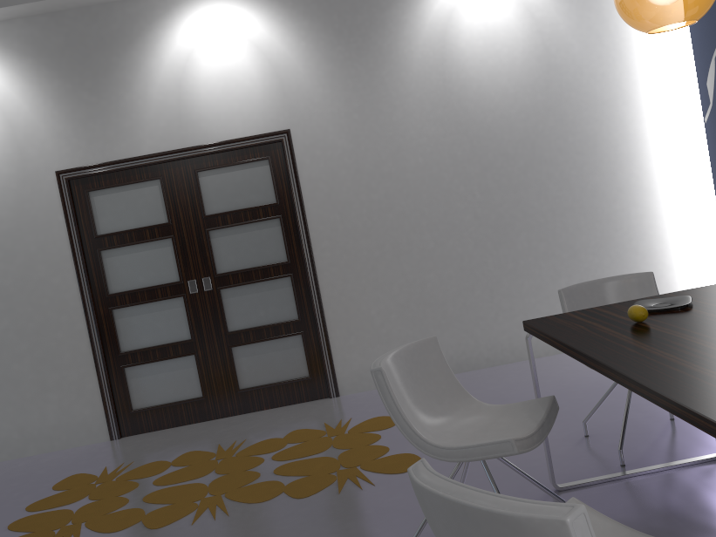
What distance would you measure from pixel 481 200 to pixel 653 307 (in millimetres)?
2766

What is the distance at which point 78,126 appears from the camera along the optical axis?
5.64m

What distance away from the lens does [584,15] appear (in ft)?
19.1

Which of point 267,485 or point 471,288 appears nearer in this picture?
point 267,485

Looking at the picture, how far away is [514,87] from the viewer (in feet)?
19.1

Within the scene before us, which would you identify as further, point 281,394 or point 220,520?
point 281,394

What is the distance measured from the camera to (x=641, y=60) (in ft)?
19.3

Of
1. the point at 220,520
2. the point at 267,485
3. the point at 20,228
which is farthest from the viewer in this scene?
the point at 20,228

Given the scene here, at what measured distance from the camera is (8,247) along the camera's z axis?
5676mm

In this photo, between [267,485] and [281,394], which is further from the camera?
[281,394]

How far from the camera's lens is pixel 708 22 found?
532cm

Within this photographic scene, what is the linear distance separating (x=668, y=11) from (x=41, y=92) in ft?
14.8

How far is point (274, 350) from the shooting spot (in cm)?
591

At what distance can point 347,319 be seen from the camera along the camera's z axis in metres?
5.88

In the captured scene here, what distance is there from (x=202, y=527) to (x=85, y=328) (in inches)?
96.9

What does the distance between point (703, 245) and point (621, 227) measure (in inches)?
26.0

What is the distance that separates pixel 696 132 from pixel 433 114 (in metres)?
2.03

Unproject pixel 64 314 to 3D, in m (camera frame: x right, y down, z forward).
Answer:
(-2.19, 0.34, 5.74)

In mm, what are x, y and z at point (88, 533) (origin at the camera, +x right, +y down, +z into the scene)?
(-1398, 1377, 4020)

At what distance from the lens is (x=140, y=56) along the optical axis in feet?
18.5

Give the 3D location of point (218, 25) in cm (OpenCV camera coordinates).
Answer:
(-103, -180, 565)

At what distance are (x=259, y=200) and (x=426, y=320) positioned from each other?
5.13 feet

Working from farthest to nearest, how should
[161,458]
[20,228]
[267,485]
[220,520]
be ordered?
[20,228] > [161,458] > [267,485] > [220,520]
